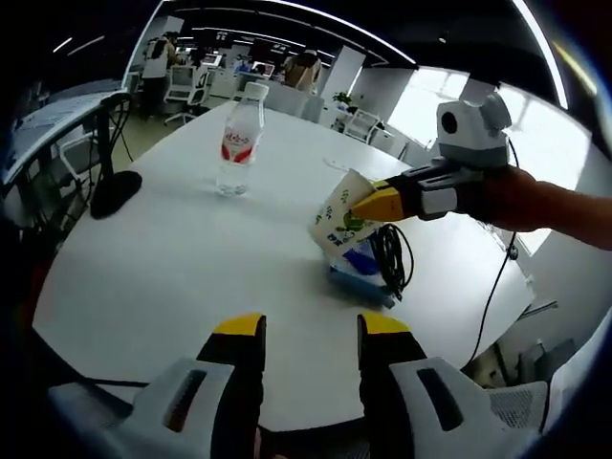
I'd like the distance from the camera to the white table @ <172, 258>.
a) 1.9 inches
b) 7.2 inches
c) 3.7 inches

b

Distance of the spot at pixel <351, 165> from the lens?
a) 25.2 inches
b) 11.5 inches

a

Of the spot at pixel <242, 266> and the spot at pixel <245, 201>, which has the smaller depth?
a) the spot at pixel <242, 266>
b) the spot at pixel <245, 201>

a

